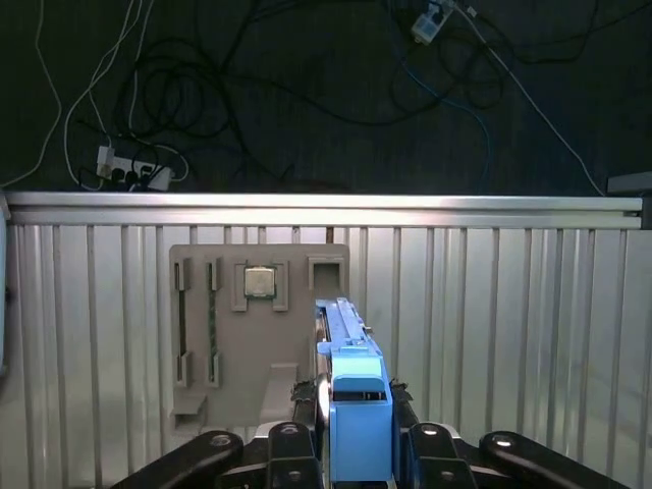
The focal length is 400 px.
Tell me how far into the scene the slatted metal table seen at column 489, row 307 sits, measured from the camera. Roughly 48.0 cm from the viewpoint.
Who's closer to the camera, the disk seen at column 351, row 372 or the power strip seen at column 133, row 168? It's the disk.
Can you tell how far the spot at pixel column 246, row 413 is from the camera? Depth: 47.5 cm.
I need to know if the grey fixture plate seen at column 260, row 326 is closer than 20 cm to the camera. no
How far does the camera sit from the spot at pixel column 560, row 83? 126.7 cm, roughly.
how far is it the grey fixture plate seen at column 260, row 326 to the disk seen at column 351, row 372 The distance is about 33.9 cm.
